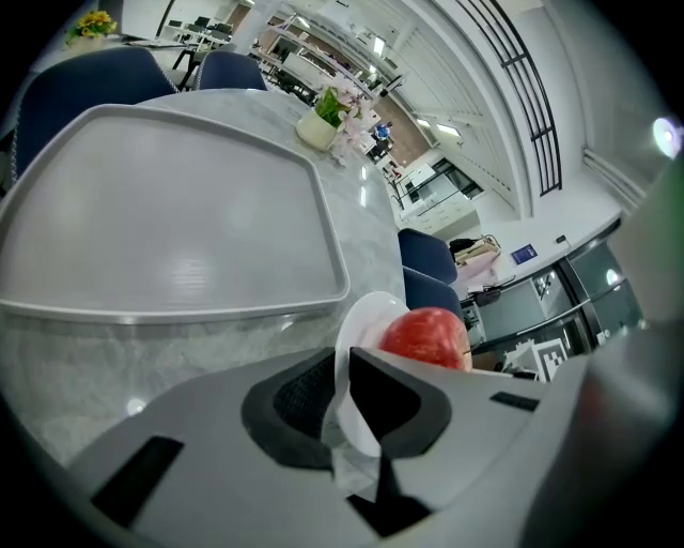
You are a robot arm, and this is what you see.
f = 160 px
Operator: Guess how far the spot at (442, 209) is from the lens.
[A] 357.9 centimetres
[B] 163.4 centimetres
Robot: A
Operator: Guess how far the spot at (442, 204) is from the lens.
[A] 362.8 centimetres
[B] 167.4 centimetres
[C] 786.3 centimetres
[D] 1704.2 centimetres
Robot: A
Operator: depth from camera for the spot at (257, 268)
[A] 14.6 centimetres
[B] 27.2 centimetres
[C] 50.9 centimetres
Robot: A
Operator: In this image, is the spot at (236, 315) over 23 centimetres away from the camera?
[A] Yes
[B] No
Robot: B
